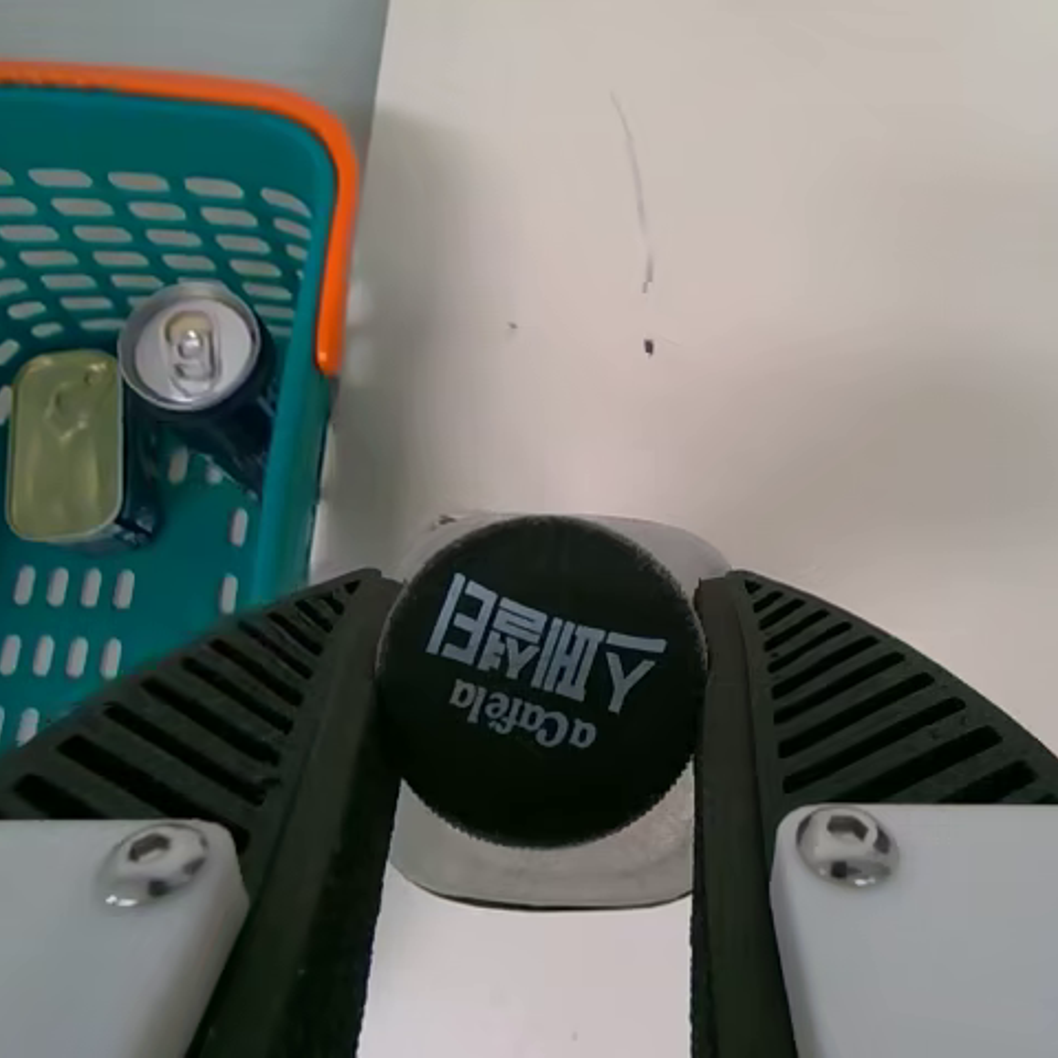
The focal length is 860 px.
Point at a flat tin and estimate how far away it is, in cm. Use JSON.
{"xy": [67, 455], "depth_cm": 43.0}
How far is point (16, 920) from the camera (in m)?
0.061
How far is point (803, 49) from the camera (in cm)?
41.2
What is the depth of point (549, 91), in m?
0.398
